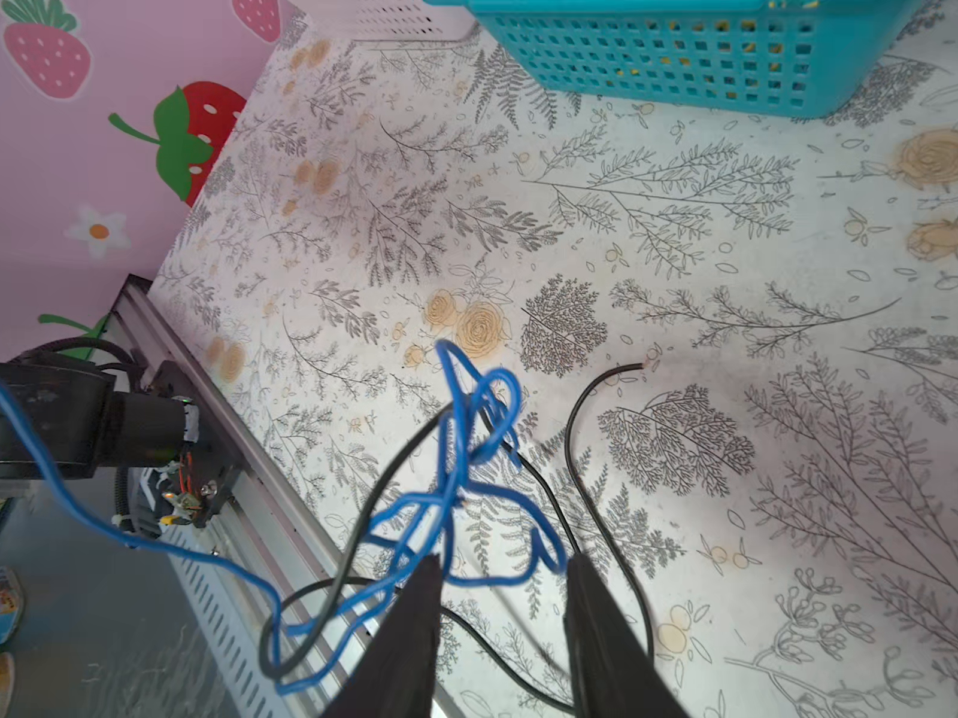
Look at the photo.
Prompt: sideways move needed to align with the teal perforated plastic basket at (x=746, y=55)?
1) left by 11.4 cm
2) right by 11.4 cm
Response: 2) right by 11.4 cm

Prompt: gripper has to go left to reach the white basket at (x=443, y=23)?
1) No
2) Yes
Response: 2) Yes

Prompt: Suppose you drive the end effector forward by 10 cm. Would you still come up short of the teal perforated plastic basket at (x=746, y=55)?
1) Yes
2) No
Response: 1) Yes

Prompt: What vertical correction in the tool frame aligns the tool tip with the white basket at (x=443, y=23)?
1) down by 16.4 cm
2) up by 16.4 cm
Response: 2) up by 16.4 cm

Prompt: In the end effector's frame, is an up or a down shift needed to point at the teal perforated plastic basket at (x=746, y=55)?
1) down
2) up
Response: 2) up

